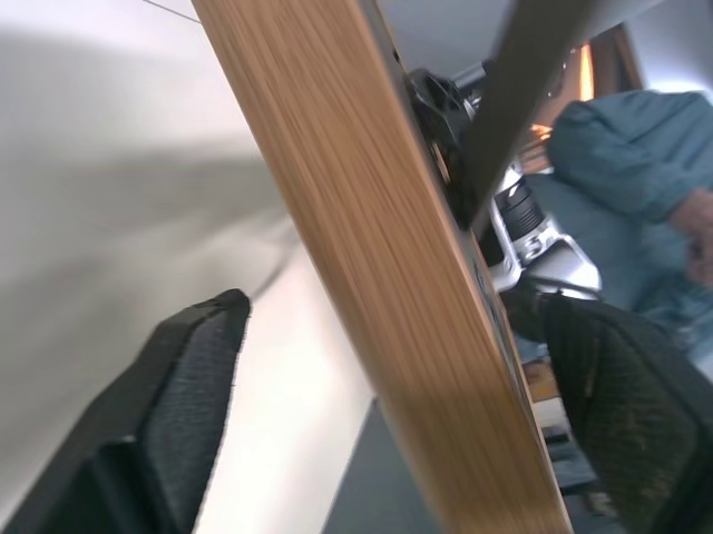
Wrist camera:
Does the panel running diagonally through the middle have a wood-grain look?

Yes, it does.

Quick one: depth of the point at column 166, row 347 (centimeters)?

7.1 cm

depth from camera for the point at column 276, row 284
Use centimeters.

34.5 cm

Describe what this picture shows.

A tilted close-up shows a wood-grain panel edge between two dark gripper fingers, with a pale surface on the left and a person in blue-green clothing beside some metallic equipment on the right.

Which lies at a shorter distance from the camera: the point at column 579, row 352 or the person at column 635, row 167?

The point at column 579, row 352

